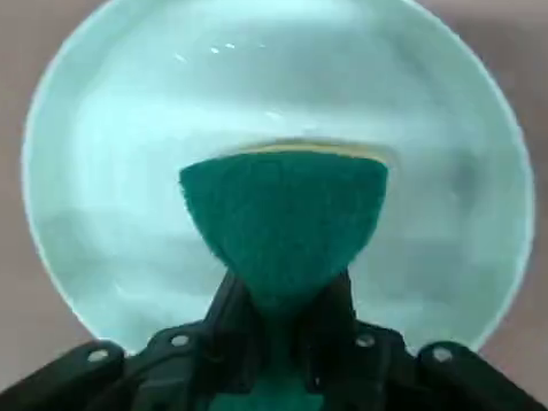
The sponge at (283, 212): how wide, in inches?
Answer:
Looks like 2.0 inches.
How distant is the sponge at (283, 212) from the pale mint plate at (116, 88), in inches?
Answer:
That's roughly 3.3 inches.
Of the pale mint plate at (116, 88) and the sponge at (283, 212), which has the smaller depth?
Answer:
Closer: the sponge
